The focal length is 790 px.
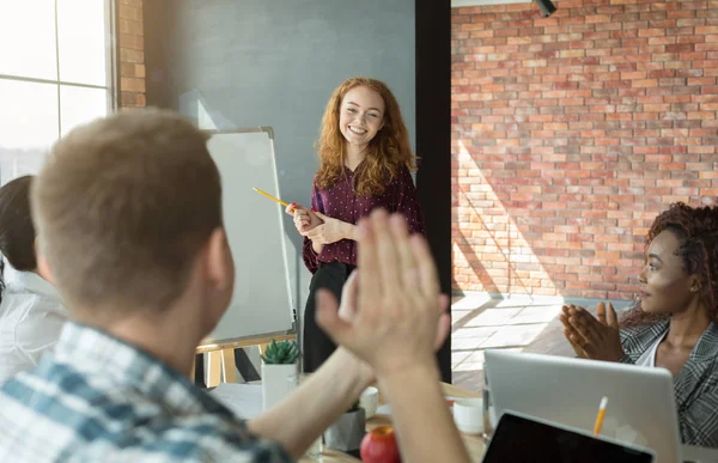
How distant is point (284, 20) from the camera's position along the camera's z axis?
3.97 metres

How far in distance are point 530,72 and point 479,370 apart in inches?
124

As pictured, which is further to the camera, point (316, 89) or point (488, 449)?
point (316, 89)

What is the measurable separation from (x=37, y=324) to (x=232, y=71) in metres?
2.42

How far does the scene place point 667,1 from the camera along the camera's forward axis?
6.71 metres

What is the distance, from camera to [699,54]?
22.0ft

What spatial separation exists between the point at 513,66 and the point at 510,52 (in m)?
0.14

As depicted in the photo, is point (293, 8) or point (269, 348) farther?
point (293, 8)

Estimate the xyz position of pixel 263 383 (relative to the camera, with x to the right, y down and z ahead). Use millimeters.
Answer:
(-209, 334, 1746)

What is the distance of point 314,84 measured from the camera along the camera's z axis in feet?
12.9

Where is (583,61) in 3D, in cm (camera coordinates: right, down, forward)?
(199, -151, 704)

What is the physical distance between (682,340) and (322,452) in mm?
977

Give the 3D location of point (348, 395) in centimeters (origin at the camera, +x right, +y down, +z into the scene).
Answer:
(-1, 21, 101)

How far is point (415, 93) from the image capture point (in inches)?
144

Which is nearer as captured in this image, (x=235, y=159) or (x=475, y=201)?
(x=235, y=159)

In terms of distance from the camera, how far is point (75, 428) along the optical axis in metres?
0.64

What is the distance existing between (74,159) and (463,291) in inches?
286

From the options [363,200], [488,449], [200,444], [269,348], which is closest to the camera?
[200,444]

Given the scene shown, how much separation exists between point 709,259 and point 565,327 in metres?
0.40

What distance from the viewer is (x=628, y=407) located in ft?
4.46

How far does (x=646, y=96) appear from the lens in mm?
6871

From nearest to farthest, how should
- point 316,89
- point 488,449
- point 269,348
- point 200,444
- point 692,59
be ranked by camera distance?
point 200,444 → point 488,449 → point 269,348 → point 316,89 → point 692,59

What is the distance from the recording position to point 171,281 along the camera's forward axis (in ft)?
2.36
